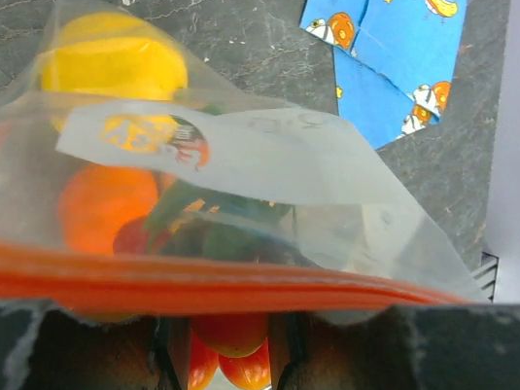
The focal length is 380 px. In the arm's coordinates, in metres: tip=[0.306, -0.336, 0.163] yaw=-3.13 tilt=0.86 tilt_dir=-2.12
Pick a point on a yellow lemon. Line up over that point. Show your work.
Yellow lemon: at (113, 60)
Spot straight below the gripper: (123, 176)
Gap right in the picture ≈ -0.014 m
Gap up in the picture ≈ 0.075 m
Picture right, in the arm's axes = (cos(yaw), sin(yaw)) = (cos(-3.13), sin(-3.13)) = (-1.000, -0.012)
Picture up, in the arm's axes = (-sin(yaw), cos(yaw)) = (0.012, -1.000)
Move = gap right × picture right + gap up × picture up = -0.014 × (-1.000, -0.012) + 0.075 × (0.012, -1.000) = (0.015, -0.075) m
Goal = tip + move = (0.306, -0.336) + (0.015, -0.075) = (0.321, -0.411) m
Distance to move = √(0.015² + (-0.075)²) = 0.076 m
Lined up to begin with (within 0.02 m)? 0.076 ≥ 0.02, so no
